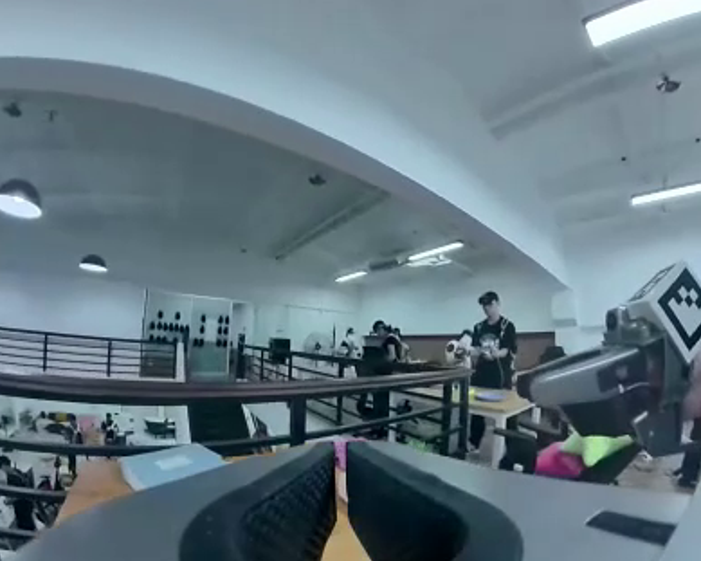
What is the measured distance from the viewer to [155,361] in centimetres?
502.2

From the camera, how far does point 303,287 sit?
6.105m

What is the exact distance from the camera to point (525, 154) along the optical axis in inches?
115.41

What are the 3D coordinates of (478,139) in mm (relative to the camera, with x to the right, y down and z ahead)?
(1268, -1412, 2470)

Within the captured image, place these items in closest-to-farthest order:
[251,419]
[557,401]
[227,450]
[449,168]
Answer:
[557,401] < [227,450] < [449,168] < [251,419]

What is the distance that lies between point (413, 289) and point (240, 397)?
5515 mm

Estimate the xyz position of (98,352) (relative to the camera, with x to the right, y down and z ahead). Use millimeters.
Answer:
(-5154, 1363, 4161)

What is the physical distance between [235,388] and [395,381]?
802 mm

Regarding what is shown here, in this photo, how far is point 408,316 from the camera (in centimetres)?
600.5

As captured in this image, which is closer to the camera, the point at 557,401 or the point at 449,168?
the point at 557,401

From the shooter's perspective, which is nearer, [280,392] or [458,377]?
[280,392]

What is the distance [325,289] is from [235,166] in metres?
3.503

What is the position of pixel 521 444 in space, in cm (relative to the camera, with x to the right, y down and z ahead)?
(91.7, 83.9, 115.6)

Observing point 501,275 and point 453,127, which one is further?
point 501,275

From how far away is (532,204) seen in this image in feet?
10.525

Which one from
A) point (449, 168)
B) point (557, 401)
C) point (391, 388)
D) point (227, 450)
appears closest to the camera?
point (557, 401)

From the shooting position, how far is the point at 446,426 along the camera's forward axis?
1741 millimetres

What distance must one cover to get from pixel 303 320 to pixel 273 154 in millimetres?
3602

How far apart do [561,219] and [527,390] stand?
5.151m

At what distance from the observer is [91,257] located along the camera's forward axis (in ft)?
11.545

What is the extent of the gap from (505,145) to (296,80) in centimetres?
270.6

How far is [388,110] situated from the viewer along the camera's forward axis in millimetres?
1627

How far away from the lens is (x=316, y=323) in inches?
232.01
